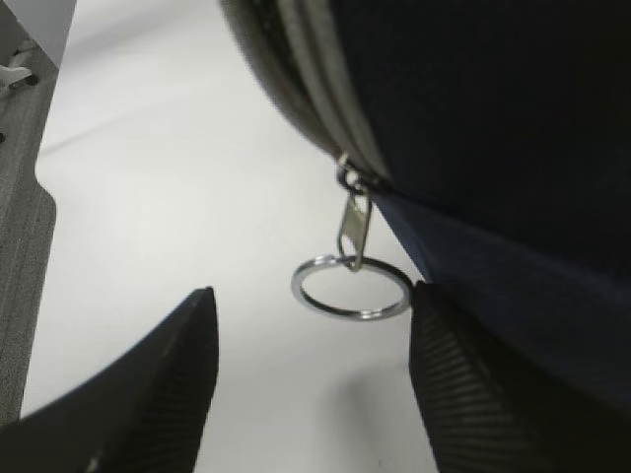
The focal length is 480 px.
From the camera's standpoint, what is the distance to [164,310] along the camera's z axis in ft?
0.72

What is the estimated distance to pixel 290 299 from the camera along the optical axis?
0.20m

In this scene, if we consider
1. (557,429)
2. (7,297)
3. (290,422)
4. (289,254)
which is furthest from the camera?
(7,297)

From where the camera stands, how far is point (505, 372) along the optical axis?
0.08 metres

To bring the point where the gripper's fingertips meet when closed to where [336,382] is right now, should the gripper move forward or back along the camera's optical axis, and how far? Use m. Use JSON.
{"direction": "forward", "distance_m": 0.053}

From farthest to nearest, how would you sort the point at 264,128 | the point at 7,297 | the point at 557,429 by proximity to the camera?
the point at 7,297
the point at 264,128
the point at 557,429

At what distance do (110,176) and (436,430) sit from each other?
25.9 centimetres

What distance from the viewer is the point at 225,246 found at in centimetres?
23.3

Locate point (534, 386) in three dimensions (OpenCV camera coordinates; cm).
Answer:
(3.4, 2.6, 7.6)

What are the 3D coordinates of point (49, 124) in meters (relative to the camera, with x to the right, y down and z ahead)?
(-0.202, -0.071, 0.369)

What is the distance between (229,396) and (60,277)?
0.13 metres

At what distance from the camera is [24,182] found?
5.975ft

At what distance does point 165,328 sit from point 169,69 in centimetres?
31.7

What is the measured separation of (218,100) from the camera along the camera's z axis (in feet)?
1.05

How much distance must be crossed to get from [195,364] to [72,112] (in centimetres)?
33.4

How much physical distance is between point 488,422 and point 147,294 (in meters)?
0.19

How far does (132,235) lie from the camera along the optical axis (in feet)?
0.85

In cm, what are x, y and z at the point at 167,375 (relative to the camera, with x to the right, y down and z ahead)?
(-2.6, 2.7, 8.4)

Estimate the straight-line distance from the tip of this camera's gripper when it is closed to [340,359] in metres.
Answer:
0.06

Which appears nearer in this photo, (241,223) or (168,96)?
(241,223)

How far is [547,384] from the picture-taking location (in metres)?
0.08

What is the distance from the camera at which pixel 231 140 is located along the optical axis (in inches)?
11.33

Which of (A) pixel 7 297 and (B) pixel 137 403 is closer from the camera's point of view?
(B) pixel 137 403

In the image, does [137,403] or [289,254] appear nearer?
[137,403]

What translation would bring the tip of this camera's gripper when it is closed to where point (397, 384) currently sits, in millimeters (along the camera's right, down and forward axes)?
(29, 32, 46)

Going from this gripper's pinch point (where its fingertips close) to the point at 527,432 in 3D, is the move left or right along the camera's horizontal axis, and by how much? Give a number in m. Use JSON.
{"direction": "right", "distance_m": 0.028}
